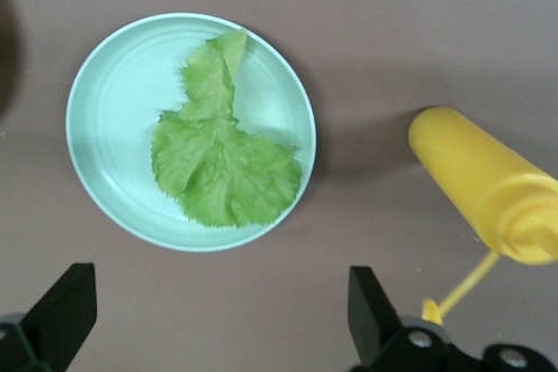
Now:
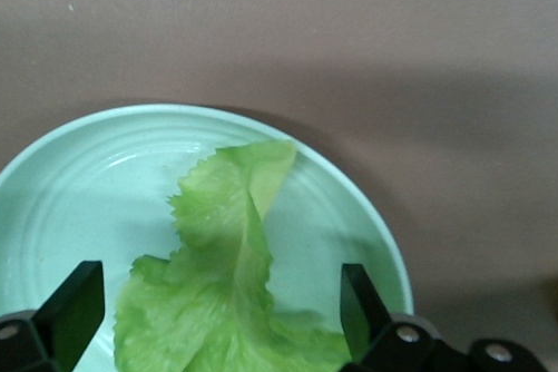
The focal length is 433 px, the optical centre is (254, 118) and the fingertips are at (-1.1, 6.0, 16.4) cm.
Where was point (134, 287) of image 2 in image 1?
[162, 126]
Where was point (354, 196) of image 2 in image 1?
[283, 65]
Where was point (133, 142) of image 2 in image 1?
[158, 39]
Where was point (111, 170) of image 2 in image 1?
[146, 59]
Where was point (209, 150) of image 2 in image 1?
[202, 41]
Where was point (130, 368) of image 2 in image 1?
[162, 169]
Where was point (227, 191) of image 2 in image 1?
[212, 65]
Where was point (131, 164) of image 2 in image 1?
[157, 54]
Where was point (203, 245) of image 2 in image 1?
[199, 98]
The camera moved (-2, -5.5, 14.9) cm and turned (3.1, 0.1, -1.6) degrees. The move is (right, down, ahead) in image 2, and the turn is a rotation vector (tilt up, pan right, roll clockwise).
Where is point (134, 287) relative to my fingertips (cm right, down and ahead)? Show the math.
Same point in image 1: (162, 126)
Lens distortion: small
With the camera's turn undone = (162, 126) rotated by (-3.1, -0.1, 1.6) degrees = (160, 147)
Disparity in y = 147 - 287 = -140 px
Pixels from centre = 147 - 118 = 29 px
Depth = (focal length * move down - pixels from centre * move ahead) / disparity = (433 * (-5.5) - 29 * 14.9) / (-140) = (-2381.5 - 432.1) / (-140) = -2813.6 / (-140) = 20.1 cm
Right of the camera = (x - centre x) * depth / focal length = (134 - 254) * 20.1 / 433 = -5.6 cm
Down from the camera = (y - centre y) * depth / focal length = (287 - 118) * 20.1 / 433 = 7.8 cm
Offset = (right, down, depth) - fingertips = (-5.6, 7.8, 20.1) - (-1.1, 6.0, 16.4) = (-4.5, 1.8, 3.7) cm
Is that point where the fingertips would close? no
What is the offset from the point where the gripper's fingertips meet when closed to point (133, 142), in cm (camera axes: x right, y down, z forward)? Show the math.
Same point in image 1: (158, 39)
Lens distortion: small
With the camera's turn undone = (158, 39) rotated by (-3.1, -0.1, 1.6) degrees = (160, 60)
Disparity in y = 60 - 142 = -82 px
Pixels from centre = 60 - 118 = -58 px
Depth = (focal length * move down - pixels from centre * move ahead) / disparity = (433 * (-5.5) - (-58) * 14.9) / (-82) = (-2381.5 - (-864.2)) / (-82) = -1517.3 / (-82) = 18.5 cm
Right of the camera = (x - centre x) * depth / focal length = (133 - 254) * 18.5 / 433 = -5.2 cm
Down from the camera = (y - centre y) * depth / focal length = (142 - 118) * 18.5 / 433 = 1.0 cm
Offset = (right, down, depth) - fingertips = (-5.2, 1.0, 18.5) - (-1.1, 6.0, 16.4) = (-4.1, -5.0, 2.1) cm
Is that point where the fingertips would close? no
